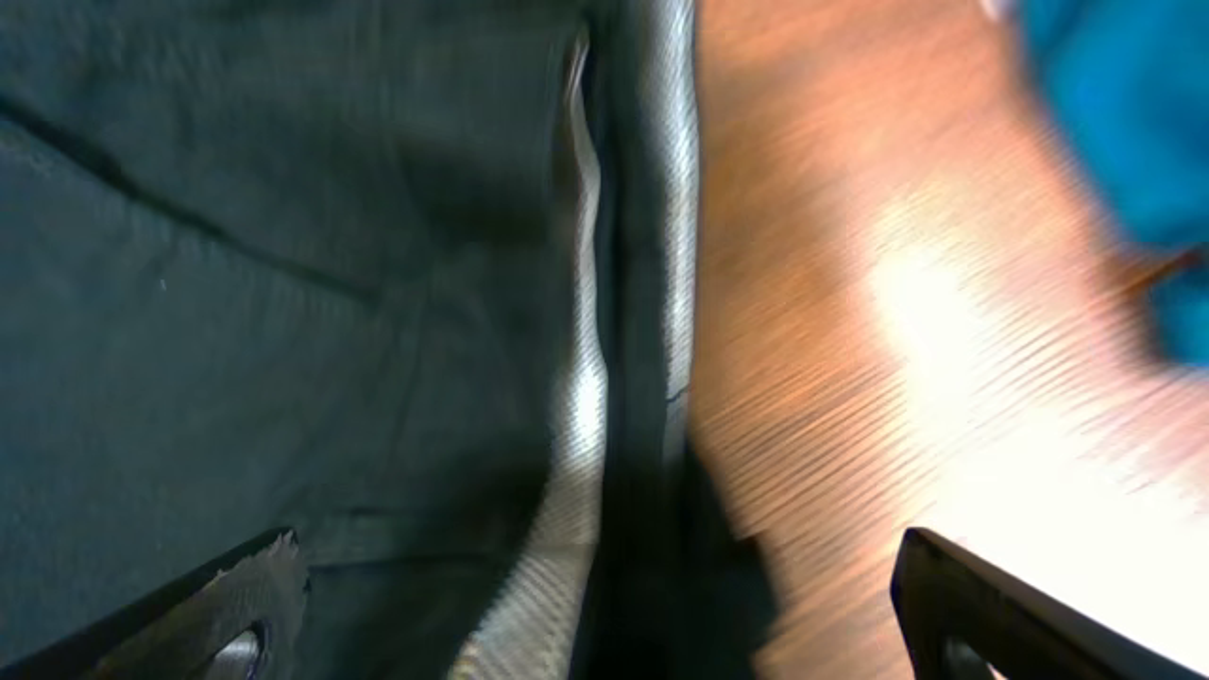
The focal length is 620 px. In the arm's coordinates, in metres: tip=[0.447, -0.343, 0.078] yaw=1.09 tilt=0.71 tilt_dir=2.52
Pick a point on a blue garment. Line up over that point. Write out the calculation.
Blue garment: at (1119, 50)
Going straight down, the gripper lands at: (566, 528)
Gap right in the picture ≈ 0.185 m
Gap up in the picture ≈ 0.161 m
Picture right, in the arm's axes = (cos(yaw), sin(yaw)) = (cos(1.09), sin(1.09)) = (0.462, 0.887)
Picture up, in the arm's axes = (-sin(yaw), cos(yaw)) = (-0.887, 0.462)
Move = gap right × picture right + gap up × picture up = 0.185 × (0.462, 0.887) + 0.161 × (-0.887, 0.462) = (-0.057, 0.238) m
Goal = tip + move = (0.447, -0.343) + (-0.057, 0.238) = (0.390, -0.105) m
Distance to move = √((-0.057)² + 0.238²) = 0.245 m
Lined up to begin with (within 0.02 m)? 0.245 ≥ 0.02, so no
